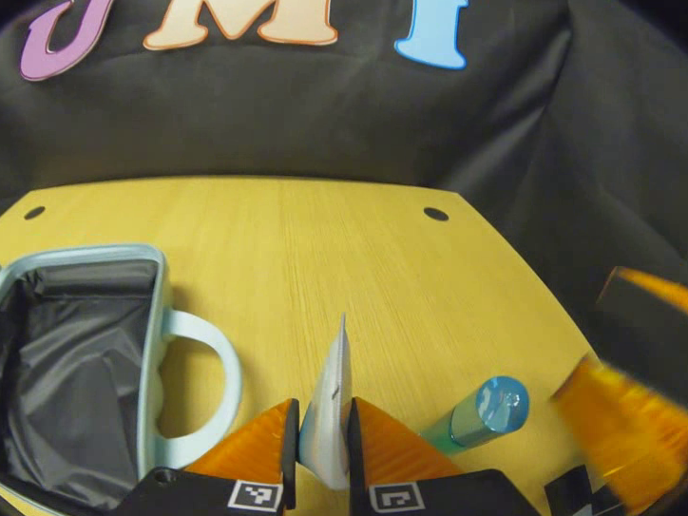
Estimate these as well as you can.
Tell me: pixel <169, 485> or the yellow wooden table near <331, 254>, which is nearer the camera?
Pixel <169, 485> and the yellow wooden table near <331, 254> differ in depth, and the closer of them is pixel <169, 485>.

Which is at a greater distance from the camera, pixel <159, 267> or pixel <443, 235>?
Seen from the camera, of pixel <159, 267> and pixel <443, 235> the further one is pixel <443, 235>.

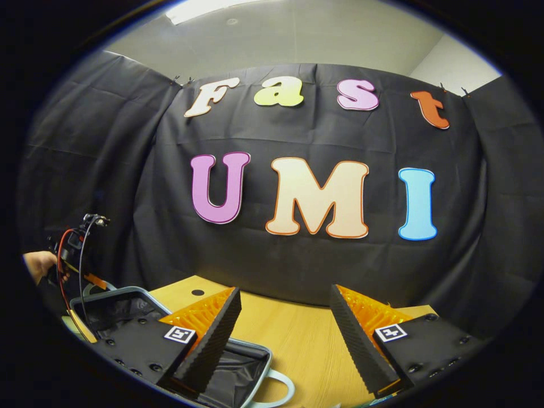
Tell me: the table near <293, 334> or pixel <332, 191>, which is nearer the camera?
The table near <293, 334> and pixel <332, 191> differ in depth, and the closer of them is the table near <293, 334>.

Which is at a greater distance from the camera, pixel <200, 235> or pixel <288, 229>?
Seen from the camera, of pixel <200, 235> and pixel <288, 229> the further one is pixel <200, 235>.

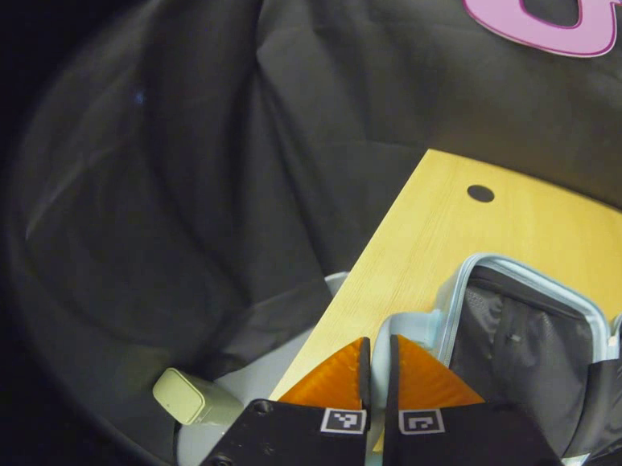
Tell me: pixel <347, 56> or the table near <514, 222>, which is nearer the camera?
Pixel <347, 56> and the table near <514, 222> differ in depth, and the closer of them is the table near <514, 222>.

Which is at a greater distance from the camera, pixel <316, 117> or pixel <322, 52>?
Seen from the camera, of pixel <316, 117> and pixel <322, 52> the further one is pixel <316, 117>.

